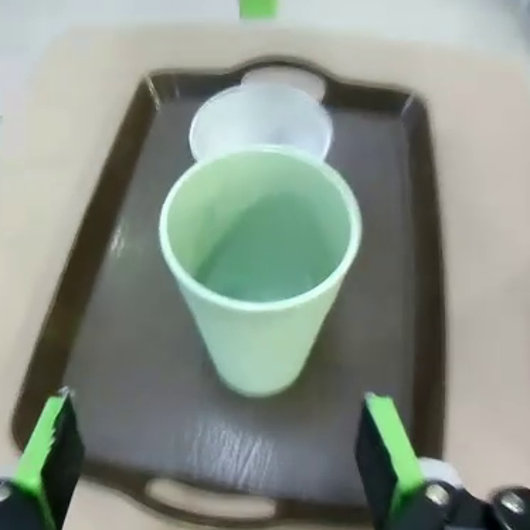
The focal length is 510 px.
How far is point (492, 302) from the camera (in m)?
0.368
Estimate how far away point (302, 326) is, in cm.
23.3
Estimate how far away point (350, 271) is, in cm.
39.0
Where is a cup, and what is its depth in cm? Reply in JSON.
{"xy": [260, 228], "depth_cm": 29.2}
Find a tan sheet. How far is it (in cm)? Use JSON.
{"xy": [522, 363], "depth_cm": 33.9}
